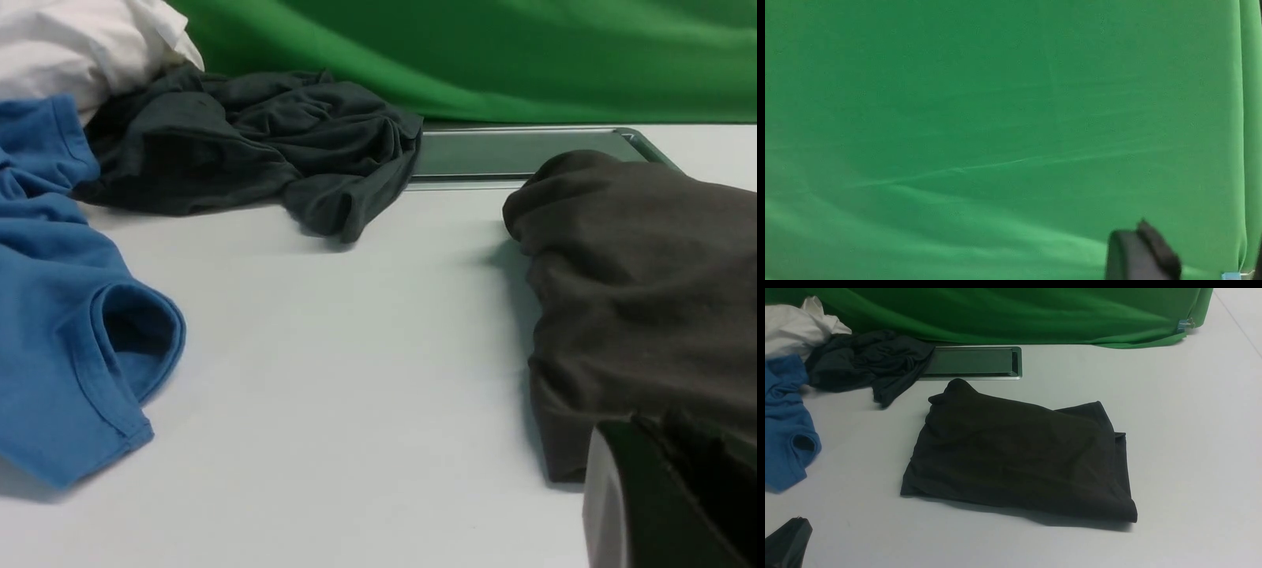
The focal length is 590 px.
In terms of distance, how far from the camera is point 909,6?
63.2 cm

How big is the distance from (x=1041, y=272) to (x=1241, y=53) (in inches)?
12.72

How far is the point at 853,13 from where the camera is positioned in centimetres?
64.7

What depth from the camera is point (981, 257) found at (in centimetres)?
70.7

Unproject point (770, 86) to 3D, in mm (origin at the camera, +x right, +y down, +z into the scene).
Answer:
(-293, -64, 697)

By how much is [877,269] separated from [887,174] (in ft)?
0.423

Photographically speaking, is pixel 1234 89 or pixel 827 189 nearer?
pixel 1234 89

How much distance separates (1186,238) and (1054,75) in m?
0.228

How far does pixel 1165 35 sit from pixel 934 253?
368 millimetres

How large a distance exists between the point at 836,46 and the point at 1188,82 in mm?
386

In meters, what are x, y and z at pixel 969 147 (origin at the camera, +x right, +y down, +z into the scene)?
(-0.050, 0.009, 0.670)

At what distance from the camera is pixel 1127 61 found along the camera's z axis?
604mm

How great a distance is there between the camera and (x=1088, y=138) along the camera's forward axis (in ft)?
2.095

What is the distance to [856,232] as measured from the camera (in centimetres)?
73.1

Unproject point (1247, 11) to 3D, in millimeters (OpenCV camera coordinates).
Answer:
(222, -122, 572)

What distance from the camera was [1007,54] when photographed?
626 mm

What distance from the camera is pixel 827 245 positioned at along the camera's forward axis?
2.441ft

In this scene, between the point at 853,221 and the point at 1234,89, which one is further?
the point at 853,221

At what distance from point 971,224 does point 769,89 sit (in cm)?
29.3

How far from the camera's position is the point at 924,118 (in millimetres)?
669

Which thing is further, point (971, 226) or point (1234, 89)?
point (971, 226)
